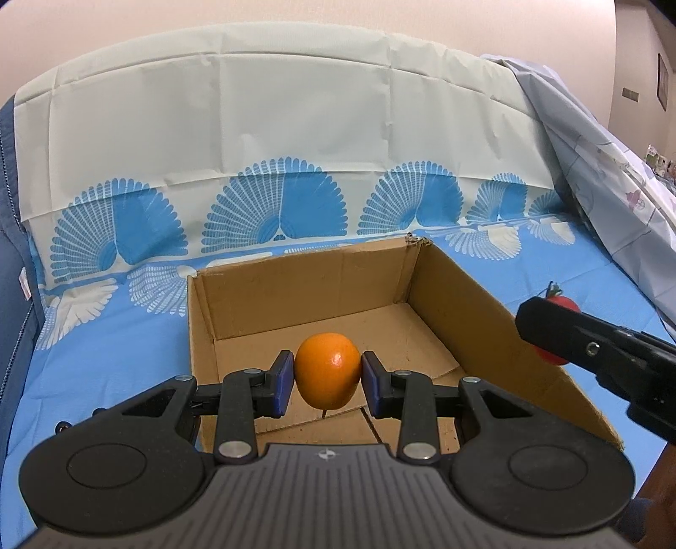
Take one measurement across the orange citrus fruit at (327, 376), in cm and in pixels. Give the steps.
True size ≈ 3.6 cm
Opposite edges: (327, 332), (327, 409)
Apparent size = 409 − 332 = 77 px
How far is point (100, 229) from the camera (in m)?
0.420
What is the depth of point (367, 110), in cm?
52.6
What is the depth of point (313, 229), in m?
0.585
